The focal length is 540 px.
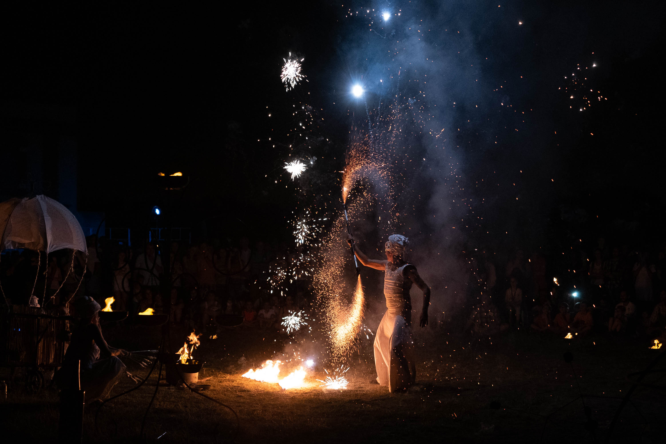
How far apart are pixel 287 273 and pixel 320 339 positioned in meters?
2.91

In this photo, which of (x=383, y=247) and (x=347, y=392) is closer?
(x=347, y=392)

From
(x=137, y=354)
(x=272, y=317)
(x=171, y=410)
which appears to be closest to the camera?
(x=171, y=410)

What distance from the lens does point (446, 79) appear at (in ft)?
39.1

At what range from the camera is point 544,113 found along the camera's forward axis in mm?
12820

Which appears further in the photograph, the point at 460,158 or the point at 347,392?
the point at 460,158

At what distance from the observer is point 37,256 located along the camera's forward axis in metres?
10.5

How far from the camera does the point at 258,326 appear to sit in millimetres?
11477

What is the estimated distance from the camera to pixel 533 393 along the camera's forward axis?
6672mm

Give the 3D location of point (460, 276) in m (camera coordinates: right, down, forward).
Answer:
(2.73, 1.15, 11.58)

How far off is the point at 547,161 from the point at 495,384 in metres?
8.44

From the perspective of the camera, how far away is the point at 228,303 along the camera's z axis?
11.5 m

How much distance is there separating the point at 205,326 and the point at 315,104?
28.5 ft

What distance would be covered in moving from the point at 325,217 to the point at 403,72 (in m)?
4.81

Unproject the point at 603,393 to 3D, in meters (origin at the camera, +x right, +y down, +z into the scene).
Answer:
(3.35, 2.12, 6.73)

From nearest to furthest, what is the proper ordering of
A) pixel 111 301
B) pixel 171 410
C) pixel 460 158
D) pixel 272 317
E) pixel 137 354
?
1. pixel 171 410
2. pixel 111 301
3. pixel 137 354
4. pixel 272 317
5. pixel 460 158

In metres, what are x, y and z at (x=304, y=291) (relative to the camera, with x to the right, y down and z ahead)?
(-0.63, 1.52, 11.91)

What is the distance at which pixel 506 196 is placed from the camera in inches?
561

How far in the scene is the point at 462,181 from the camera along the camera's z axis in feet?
44.8

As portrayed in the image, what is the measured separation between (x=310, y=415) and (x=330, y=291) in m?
7.14

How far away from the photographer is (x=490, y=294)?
37.7 ft

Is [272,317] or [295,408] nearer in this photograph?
[295,408]

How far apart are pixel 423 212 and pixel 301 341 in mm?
4613
